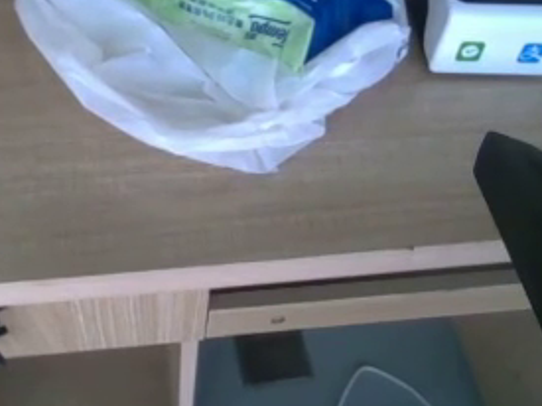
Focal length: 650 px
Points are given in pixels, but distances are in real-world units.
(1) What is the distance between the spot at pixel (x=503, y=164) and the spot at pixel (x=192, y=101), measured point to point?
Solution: 317 mm
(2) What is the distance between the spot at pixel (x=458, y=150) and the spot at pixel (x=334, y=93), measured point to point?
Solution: 97 mm
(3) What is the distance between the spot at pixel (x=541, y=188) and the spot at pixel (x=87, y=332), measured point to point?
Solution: 408 mm
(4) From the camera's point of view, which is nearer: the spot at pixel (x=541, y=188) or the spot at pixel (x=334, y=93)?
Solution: The spot at pixel (x=541, y=188)
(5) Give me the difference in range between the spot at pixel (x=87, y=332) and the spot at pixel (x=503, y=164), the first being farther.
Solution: 342 mm
